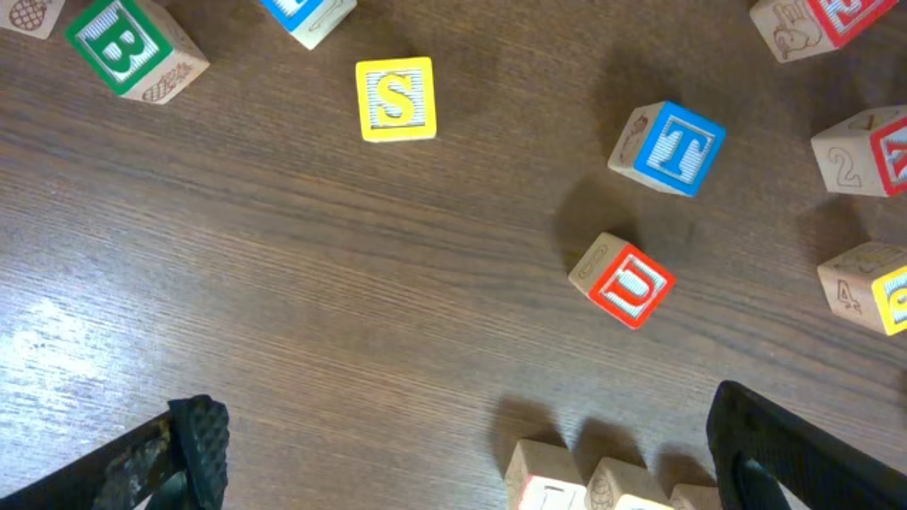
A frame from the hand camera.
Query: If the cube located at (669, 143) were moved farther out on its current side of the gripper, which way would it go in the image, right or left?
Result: right
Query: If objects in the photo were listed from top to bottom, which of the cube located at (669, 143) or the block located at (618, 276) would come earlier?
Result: the cube
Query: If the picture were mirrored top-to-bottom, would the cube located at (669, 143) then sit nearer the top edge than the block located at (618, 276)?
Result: no
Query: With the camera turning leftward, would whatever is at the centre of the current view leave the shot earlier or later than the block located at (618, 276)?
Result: later
